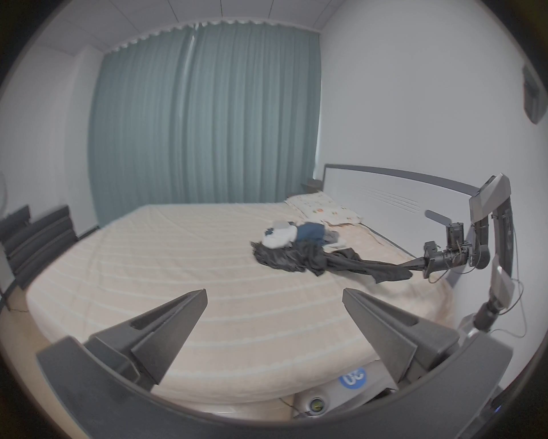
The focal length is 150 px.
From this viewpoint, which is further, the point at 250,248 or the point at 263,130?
the point at 263,130

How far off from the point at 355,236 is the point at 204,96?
2078 mm

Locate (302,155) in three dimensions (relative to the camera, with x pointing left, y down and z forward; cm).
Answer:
(-37.4, -82.5, 180.7)

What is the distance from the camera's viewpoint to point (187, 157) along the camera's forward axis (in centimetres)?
153.0

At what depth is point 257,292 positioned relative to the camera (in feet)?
1.517

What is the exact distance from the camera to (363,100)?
875mm

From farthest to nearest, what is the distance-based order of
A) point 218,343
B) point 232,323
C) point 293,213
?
point 293,213 > point 232,323 > point 218,343

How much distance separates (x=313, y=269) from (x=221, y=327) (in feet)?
1.305

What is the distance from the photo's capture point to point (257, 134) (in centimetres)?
159.4

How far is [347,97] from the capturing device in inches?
41.35

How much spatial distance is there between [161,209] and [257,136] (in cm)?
130.8

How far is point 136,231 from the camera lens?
2.500 feet

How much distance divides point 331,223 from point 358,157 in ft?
1.958

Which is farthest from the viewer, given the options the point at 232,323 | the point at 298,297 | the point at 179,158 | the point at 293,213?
the point at 179,158

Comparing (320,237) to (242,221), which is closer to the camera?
(320,237)

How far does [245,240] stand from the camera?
31.16 inches

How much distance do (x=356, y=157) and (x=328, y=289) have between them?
1.088m

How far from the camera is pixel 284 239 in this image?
0.665 meters

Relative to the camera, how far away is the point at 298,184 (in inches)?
77.01

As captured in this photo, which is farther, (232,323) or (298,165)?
(298,165)

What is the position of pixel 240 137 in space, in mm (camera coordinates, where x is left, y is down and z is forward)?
(382, -953, 1571)

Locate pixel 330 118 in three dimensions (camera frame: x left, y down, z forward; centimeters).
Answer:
(-63.1, -112.2, 139.3)

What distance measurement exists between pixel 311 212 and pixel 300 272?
0.590 metres
